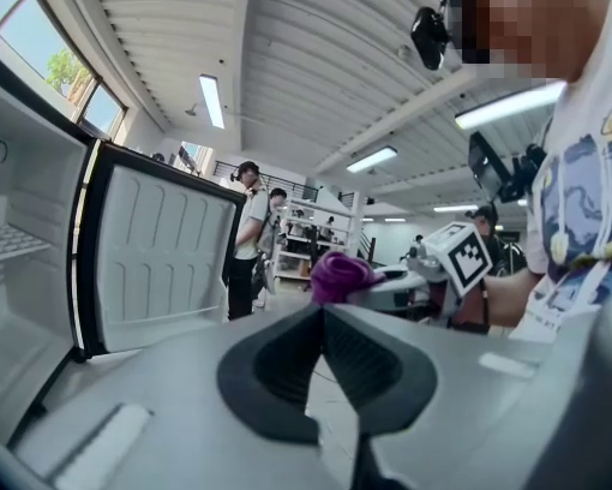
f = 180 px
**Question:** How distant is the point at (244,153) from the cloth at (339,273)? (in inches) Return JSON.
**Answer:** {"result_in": 165.6}

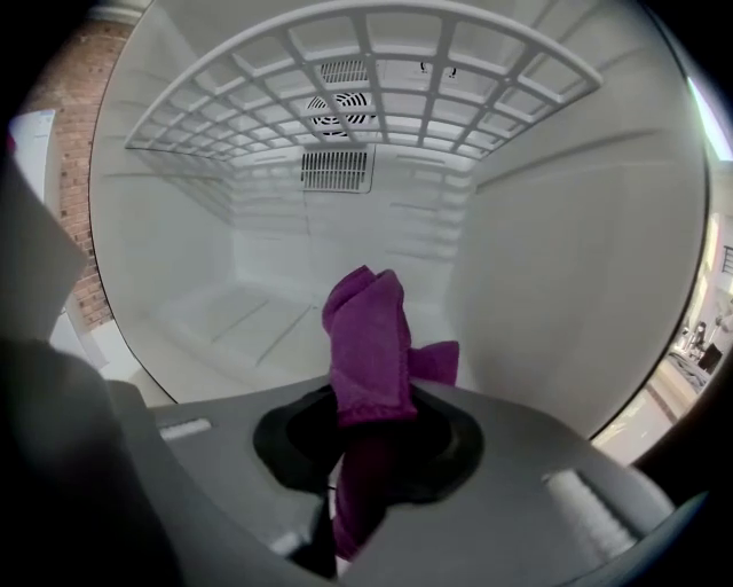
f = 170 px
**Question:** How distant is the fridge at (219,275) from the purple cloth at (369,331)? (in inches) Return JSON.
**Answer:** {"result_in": 11.0}

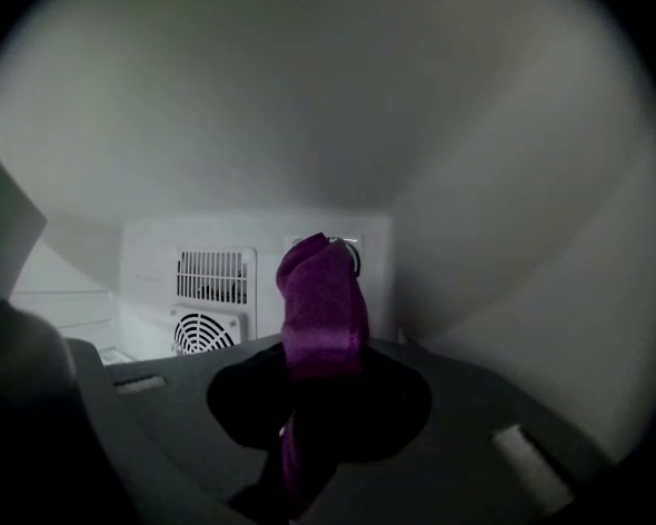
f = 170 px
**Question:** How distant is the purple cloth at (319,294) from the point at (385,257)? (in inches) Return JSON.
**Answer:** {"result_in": 2.3}

